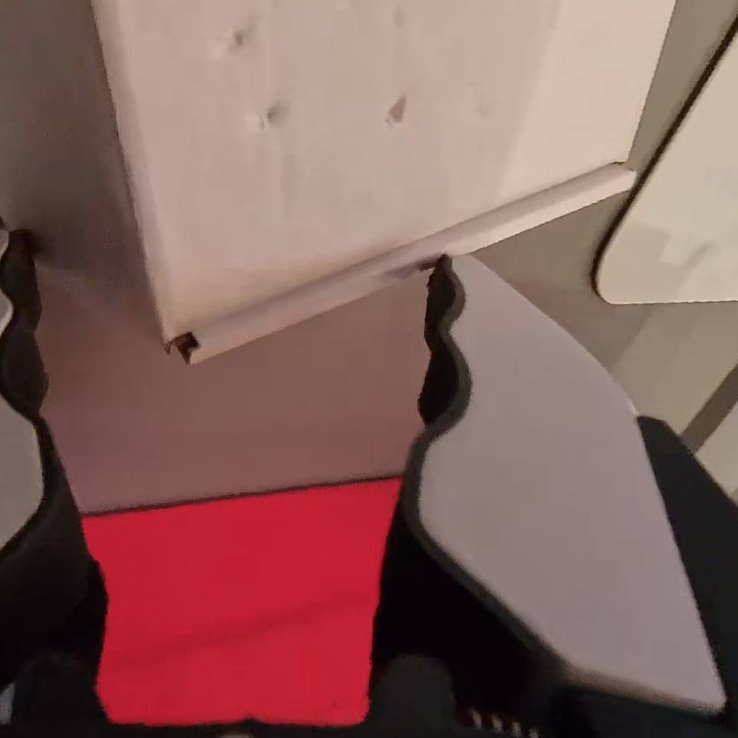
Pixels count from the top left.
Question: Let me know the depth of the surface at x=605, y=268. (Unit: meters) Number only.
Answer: 0.286

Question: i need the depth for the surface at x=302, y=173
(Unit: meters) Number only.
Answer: 0.106

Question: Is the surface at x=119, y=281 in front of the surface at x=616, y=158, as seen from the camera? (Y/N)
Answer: Y

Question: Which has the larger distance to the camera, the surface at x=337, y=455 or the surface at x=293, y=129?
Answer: surface at x=337, y=455

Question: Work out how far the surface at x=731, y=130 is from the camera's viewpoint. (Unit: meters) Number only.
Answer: 0.273

